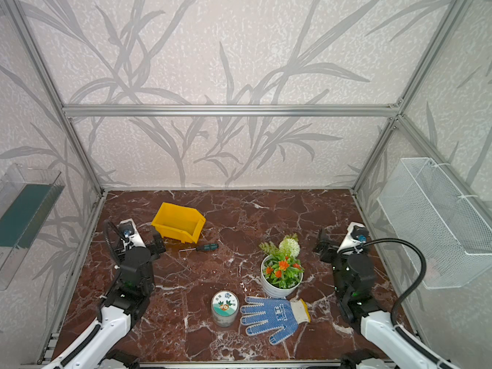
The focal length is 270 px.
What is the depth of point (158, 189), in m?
1.25
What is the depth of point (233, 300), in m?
0.82
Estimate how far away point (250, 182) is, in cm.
125.2
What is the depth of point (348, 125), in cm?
104.2
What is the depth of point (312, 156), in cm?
115.7
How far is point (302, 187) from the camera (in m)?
1.27
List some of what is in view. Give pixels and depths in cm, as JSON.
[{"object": "green black screwdriver", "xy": [208, 247], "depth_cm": 101.6}, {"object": "blue dotted work glove", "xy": [268, 315], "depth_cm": 87.4}, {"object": "white wire mesh basket", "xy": [454, 246], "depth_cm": 62.7}, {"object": "potted artificial flower plant", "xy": [282, 274], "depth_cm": 77.5}, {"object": "round tin with lid", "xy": [225, 304], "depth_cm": 81.1}, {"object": "yellow plastic bin", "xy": [184, 223], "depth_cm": 106.8}]
